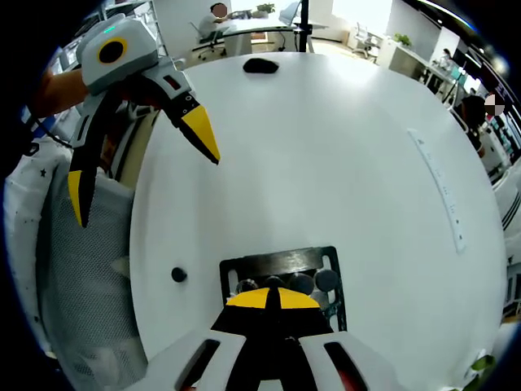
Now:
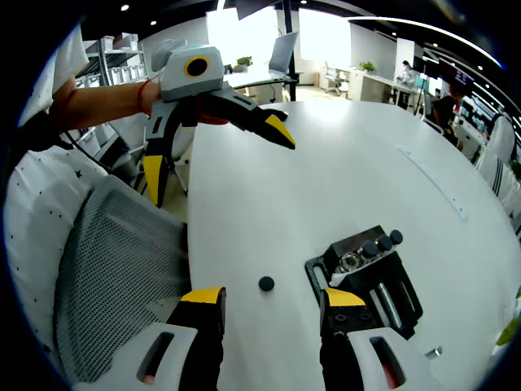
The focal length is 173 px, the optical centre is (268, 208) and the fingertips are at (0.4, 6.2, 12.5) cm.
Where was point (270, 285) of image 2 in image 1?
[181, 277]
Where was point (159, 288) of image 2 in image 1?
[113, 251]
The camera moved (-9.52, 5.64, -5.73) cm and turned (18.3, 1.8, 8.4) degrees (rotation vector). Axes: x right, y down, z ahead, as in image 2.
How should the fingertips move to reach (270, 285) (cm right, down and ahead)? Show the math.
Same point in image 1: (181, 277)
Lens distortion: too large to triangulate
Depth ≈ 18.9 cm
Right of the camera ≈ 0.2 cm
Down from the camera ≈ 9.0 cm
From the fingertips = (right, down, depth) − fingertips = (0.2, 9.0, 18.9) − (0.4, 6.2, 12.5) = (-0.2, 2.8, 6.4) cm
Between the fingers? no
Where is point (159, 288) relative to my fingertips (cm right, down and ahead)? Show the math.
Same point in image 1: (113, 251)
Lens distortion: too large to triangulate
Depth ≈ 17.1 cm
Right of the camera ≈ -14.0 cm
Down from the camera ≈ 10.3 cm
From the fingertips = (right, down, depth) − fingertips = (-14.0, 10.3, 17.1) − (0.4, 6.2, 12.5) = (-14.4, 4.1, 4.6) cm
Between the fingers? no
